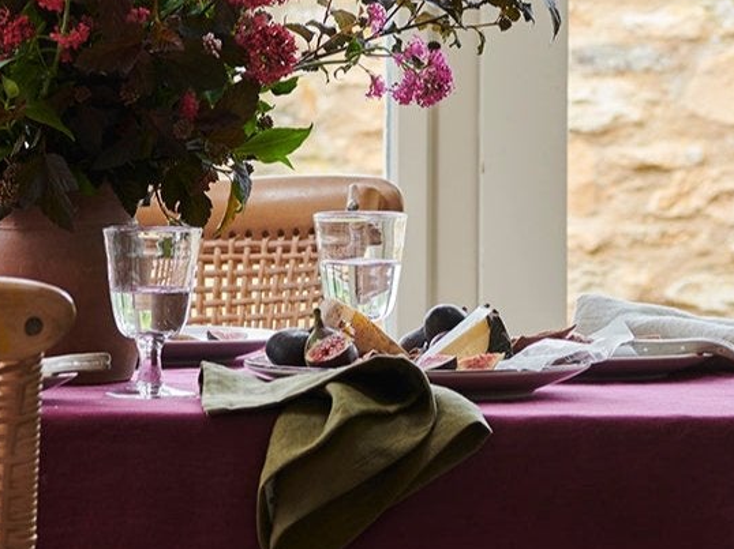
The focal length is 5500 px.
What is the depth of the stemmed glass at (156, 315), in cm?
442.6
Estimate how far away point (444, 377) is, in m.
4.449
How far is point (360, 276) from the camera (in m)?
4.762
